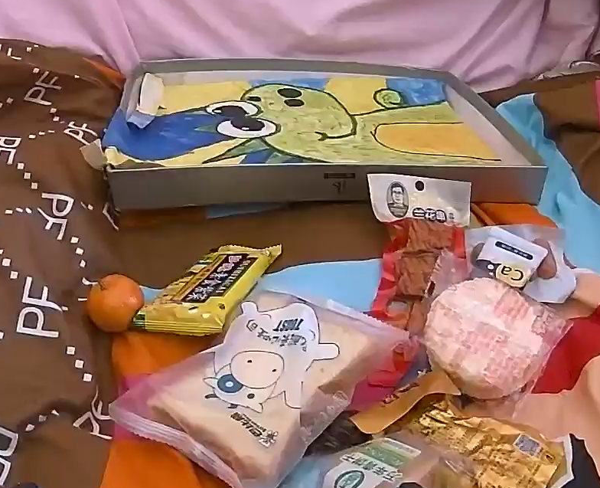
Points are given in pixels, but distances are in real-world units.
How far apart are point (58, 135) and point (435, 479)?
346 millimetres

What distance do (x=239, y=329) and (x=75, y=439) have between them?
10.3 centimetres

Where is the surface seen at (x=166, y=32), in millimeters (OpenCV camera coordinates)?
(-132, -228, 569)

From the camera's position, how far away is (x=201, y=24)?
57.3 cm

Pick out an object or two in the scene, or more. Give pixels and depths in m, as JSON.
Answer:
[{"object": "small orange", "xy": [114, 302], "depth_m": 0.316}, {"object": "toast bag", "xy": [265, 391], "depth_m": 0.268}, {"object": "small green-label packet", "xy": [359, 483], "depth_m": 0.218}]

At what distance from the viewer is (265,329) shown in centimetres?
30.2

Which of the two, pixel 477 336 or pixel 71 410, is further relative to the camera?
pixel 477 336

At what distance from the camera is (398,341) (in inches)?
11.67

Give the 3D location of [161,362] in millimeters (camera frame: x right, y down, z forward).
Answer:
(-76, 65, 306)

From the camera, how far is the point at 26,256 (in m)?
0.305

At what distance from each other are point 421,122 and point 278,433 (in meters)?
0.400

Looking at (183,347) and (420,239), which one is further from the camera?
(420,239)

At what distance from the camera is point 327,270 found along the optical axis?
1.229 feet

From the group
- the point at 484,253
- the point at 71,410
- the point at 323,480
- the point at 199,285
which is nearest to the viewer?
the point at 323,480

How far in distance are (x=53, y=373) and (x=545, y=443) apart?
0.258 meters

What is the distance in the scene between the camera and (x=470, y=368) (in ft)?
0.976

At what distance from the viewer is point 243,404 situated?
262 mm

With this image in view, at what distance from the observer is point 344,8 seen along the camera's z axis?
1.928 feet
